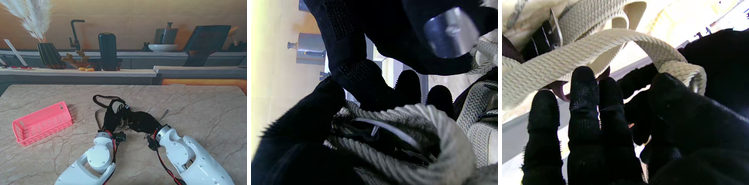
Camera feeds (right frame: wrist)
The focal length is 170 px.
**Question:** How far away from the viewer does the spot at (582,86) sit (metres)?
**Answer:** Its depth is about 0.090 metres.

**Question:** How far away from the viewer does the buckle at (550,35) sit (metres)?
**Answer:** Its depth is about 0.181 metres.

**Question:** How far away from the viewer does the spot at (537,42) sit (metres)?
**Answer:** Its depth is about 0.189 metres.

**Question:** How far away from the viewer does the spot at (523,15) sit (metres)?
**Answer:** Its depth is about 0.161 metres.

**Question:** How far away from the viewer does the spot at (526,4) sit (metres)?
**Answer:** Its depth is about 0.152 metres.

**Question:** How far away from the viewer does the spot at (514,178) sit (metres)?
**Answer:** Its depth is about 0.342 metres.

